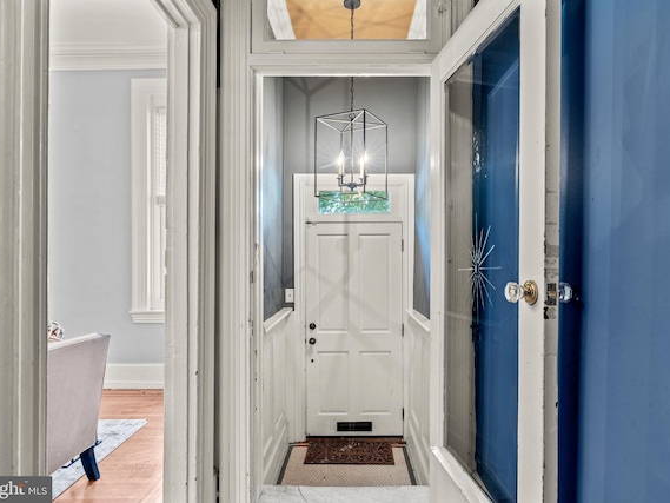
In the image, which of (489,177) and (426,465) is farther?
(426,465)

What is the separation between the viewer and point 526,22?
1126mm

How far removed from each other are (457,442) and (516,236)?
33.5 inches

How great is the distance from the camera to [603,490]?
1020 millimetres

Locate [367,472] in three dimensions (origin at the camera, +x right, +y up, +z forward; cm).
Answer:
(23, -153, 309)

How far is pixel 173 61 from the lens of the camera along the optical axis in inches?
65.9

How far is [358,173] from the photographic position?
11.7 ft

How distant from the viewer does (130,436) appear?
3.07 meters

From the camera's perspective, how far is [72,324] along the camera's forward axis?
411 cm

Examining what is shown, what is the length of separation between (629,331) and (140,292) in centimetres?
391

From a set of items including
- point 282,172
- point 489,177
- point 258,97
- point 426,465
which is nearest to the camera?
point 489,177

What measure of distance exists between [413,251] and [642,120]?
9.10 ft

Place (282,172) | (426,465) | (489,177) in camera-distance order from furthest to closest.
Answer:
(282,172)
(426,465)
(489,177)

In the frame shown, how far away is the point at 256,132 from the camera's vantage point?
1.95 m

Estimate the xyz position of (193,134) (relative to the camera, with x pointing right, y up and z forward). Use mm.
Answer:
(-522, 432, 1675)

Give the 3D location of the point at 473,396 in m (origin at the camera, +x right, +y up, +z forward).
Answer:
(0.51, -0.53, 1.61)

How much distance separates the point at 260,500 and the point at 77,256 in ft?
9.71

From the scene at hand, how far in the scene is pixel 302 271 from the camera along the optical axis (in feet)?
12.0

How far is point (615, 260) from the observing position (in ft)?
3.20

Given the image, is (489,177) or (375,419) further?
(375,419)

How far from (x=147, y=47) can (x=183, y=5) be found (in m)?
2.85

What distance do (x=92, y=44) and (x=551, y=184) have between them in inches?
168
